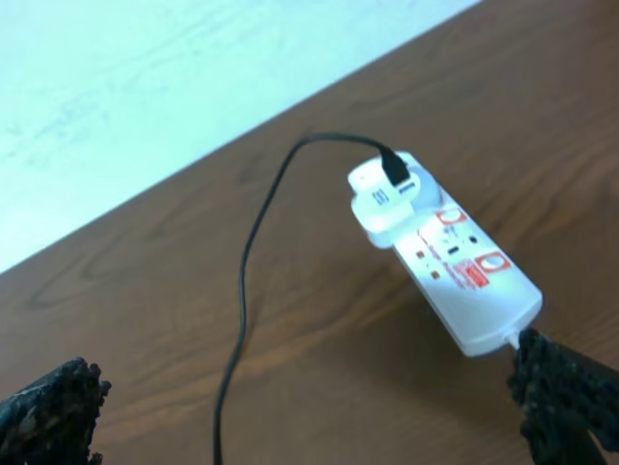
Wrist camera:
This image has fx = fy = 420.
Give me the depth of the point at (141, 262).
It's roughly 49.8 centimeters from the lens.
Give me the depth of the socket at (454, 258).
It's roughly 32.3 centimeters from the lens.
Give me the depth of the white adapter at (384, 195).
It's roughly 34.1 centimeters from the lens.
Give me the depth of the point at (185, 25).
It's roughly 47.7 centimeters from the lens.
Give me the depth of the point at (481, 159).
It's roughly 40.7 centimeters from the lens.
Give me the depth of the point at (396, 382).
It's roughly 30.6 centimeters from the lens.
